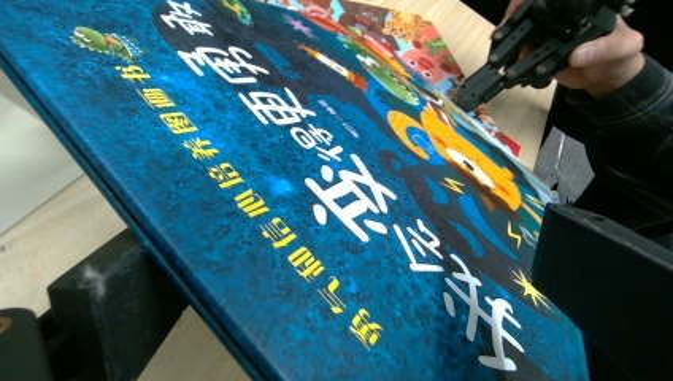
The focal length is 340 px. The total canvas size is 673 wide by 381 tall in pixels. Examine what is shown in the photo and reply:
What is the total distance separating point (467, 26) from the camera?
48.6 cm

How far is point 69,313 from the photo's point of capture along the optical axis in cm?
5.3

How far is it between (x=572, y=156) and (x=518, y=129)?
1.746m

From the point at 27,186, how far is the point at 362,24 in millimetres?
296

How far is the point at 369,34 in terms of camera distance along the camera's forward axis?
33.3 centimetres

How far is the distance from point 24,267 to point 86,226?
1.25 inches

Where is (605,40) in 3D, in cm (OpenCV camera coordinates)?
(21.2, -11.7, 26.7)

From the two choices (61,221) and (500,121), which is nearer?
(61,221)

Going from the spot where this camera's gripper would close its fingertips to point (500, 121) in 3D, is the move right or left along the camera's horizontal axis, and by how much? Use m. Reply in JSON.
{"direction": "right", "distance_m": 0.176}

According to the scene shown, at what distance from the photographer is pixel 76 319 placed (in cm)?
5.4

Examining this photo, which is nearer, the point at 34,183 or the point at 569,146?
the point at 34,183

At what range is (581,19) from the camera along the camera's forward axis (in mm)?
266

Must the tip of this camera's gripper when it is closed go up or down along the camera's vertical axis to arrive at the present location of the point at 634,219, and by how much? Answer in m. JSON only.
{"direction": "down", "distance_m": 0.034}

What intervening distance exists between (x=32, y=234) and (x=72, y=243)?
0.019m

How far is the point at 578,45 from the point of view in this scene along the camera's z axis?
10.60 inches

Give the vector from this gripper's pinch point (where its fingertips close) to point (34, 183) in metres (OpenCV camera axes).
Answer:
(-0.180, -0.010, 0.079)

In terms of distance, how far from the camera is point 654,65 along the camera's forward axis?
0.325m

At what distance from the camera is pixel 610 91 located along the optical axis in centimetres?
33.9

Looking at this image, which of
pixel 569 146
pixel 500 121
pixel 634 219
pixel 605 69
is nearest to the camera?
pixel 605 69

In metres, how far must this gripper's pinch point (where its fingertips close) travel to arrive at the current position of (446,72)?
0.282

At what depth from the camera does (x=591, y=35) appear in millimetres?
267

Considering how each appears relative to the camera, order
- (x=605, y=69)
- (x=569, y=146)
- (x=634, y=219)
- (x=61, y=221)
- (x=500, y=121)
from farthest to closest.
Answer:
1. (x=569, y=146)
2. (x=634, y=219)
3. (x=500, y=121)
4. (x=605, y=69)
5. (x=61, y=221)

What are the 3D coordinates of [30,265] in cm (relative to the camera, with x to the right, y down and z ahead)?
(-15.3, 3.8, 17.2)

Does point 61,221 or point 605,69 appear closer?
point 61,221

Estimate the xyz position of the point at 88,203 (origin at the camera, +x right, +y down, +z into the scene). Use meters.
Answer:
(-0.142, 0.008, 0.196)

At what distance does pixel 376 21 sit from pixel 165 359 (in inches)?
13.42

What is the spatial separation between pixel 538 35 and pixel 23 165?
39.0 centimetres
